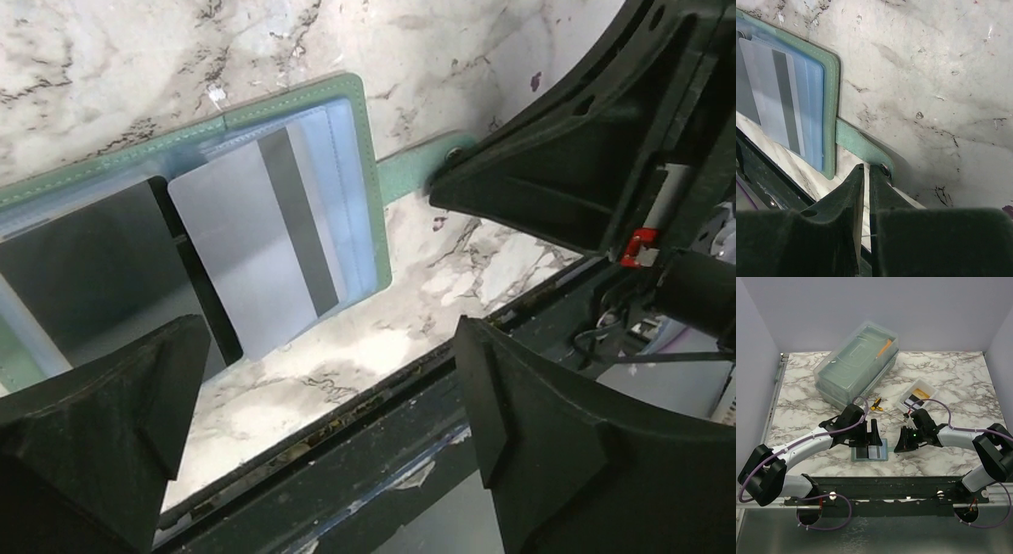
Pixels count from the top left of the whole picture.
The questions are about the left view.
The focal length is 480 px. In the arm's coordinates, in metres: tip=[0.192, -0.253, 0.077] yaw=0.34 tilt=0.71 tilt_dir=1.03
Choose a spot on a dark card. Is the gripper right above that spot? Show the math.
Dark card: at (91, 268)
Going straight down, the gripper lands at: (262, 269)
Error right in the picture ~ -0.059 m
Error up in the picture ~ 0.014 m
Picture right, in the arm's axes = (cos(yaw), sin(yaw)) = (cos(0.34), sin(0.34)) = (0.943, 0.333)
Picture up, in the arm's axes = (-sin(yaw), cos(yaw)) = (-0.333, 0.943)
Move = error right * picture right + error up * picture up = -0.059 * (0.943, 0.333) + 0.014 * (-0.333, 0.943) = (-0.060, -0.006) m
Goal = tip + move = (0.192, -0.253) + (-0.060, -0.006) = (0.132, -0.259) m
Length of the move = sqrt((-0.060)**2 + (-0.006)**2) = 0.060 m
Lined up (within 0.02 m)? 0.060 >= 0.02, so no
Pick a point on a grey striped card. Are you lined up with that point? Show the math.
Grey striped card: at (257, 244)
Going straight down, the gripper lands at: (262, 269)
Error right in the picture ~ -0.001 m
Error up in the picture ~ 0.011 m
Picture right, in the arm's axes = (cos(yaw), sin(yaw)) = (cos(0.34), sin(0.34)) = (0.943, 0.333)
Picture up, in the arm's axes = (-sin(yaw), cos(yaw)) = (-0.333, 0.943)
Move = error right * picture right + error up * picture up = -0.001 * (0.943, 0.333) + 0.011 * (-0.333, 0.943) = (-0.005, 0.010) m
Goal = tip + move = (0.192, -0.253) + (-0.005, 0.010) = (0.187, -0.243) m
Length of the move = sqrt((-0.005)**2 + 0.010**2) = 0.011 m
Lined up (within 0.02 m)? 0.011 < 0.02, so yes
